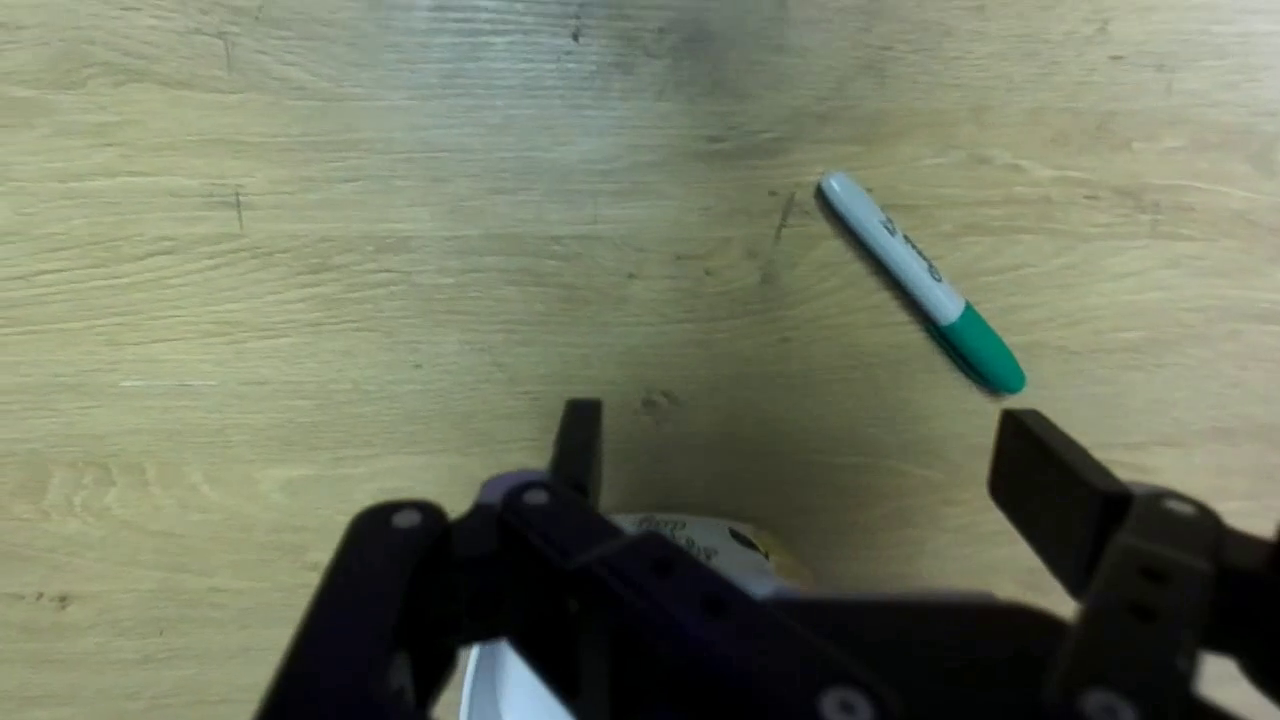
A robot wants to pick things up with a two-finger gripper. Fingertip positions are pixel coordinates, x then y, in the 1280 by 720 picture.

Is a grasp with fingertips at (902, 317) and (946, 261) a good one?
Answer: Yes

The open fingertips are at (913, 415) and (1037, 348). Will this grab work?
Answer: No

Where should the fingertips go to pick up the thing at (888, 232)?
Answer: [[893, 318], [953, 258]]

